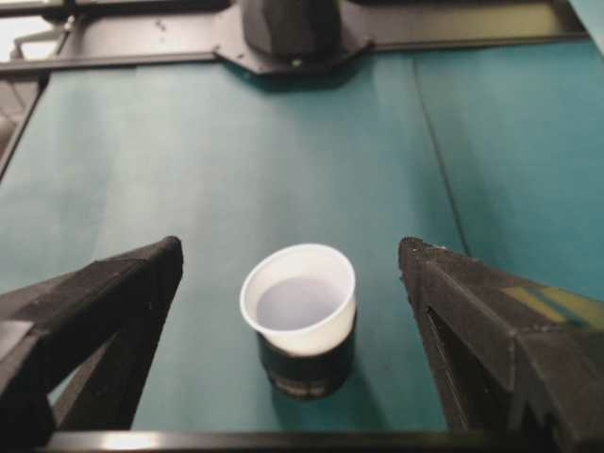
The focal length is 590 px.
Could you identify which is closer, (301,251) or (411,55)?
(301,251)

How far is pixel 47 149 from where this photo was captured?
648 millimetres

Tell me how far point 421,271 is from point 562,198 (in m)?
0.52

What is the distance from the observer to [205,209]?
57.6cm

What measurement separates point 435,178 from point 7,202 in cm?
43.3

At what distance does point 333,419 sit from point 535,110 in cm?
44.5

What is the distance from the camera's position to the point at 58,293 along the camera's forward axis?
0.266ft

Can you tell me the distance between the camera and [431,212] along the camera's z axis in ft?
1.85

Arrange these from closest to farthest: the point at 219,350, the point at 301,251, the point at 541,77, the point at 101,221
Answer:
the point at 301,251
the point at 219,350
the point at 101,221
the point at 541,77

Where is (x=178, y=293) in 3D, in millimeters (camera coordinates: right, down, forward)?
(-115, 34, 505)

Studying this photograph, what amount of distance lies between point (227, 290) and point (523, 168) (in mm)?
328

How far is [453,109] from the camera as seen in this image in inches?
26.56

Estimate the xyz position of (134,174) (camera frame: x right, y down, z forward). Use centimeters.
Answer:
(-18.7, -8.3, 61.4)

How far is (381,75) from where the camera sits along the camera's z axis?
2.386 ft

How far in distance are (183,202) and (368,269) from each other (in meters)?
0.20

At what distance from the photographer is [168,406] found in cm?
43.4

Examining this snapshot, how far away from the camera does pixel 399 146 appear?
63.2cm

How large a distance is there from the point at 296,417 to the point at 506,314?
0.37 metres

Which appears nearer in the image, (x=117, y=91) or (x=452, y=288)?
(x=452, y=288)

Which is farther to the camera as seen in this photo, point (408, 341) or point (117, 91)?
point (117, 91)

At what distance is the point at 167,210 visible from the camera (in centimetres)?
57.6

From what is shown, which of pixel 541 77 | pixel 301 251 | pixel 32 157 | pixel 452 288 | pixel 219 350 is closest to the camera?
pixel 452 288

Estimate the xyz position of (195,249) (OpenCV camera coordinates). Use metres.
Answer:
(-0.108, -0.004, 0.540)
